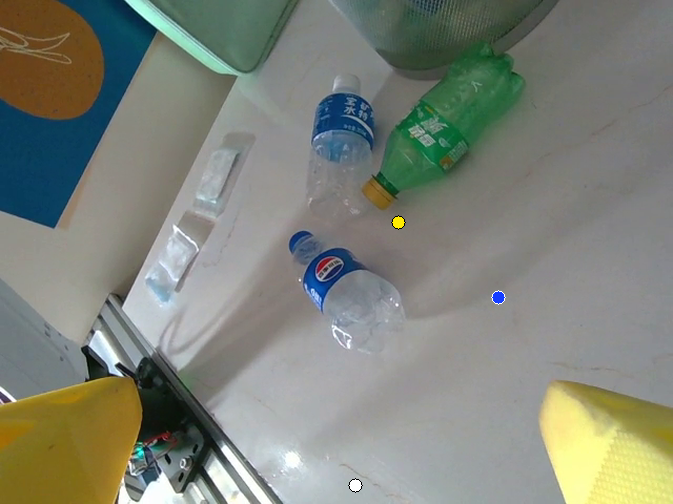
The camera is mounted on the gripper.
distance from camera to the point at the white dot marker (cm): 33.1
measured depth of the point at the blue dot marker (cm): 31.2
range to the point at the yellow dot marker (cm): 39.3
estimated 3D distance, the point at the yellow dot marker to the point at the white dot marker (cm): 23.0
